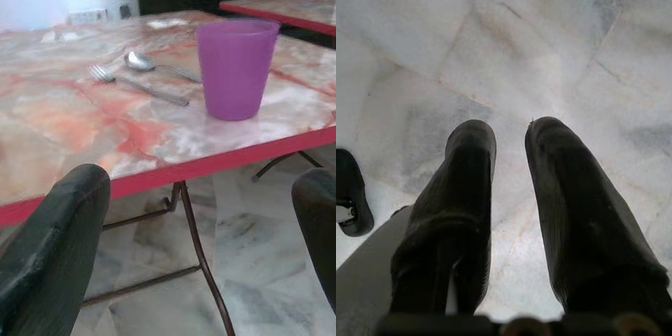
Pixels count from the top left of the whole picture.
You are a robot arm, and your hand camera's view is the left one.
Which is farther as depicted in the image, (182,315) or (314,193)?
(182,315)

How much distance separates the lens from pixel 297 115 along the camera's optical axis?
274 mm

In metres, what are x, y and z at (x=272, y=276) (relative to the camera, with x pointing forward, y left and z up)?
(0.885, -0.334, -0.345)

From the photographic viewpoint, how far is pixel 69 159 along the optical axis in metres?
0.243

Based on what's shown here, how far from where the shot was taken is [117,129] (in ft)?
0.920

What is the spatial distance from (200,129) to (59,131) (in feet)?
0.463

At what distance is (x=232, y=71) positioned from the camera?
0.782 feet

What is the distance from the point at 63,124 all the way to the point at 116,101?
0.069 m

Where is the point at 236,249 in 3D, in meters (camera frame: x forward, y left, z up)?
(0.986, -0.241, -0.283)

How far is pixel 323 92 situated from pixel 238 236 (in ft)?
2.613

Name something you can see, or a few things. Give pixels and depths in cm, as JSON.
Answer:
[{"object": "fork", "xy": [134, 82], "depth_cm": 39.0}, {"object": "cup", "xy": [235, 69], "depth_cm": 23.6}]

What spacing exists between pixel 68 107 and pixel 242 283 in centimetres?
77.9

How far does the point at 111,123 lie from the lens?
29.3 cm

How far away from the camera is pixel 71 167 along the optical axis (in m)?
0.234

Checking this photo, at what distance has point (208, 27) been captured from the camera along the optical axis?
10.45 inches

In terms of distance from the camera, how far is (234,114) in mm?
268

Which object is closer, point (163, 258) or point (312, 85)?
point (312, 85)

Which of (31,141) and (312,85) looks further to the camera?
(312,85)
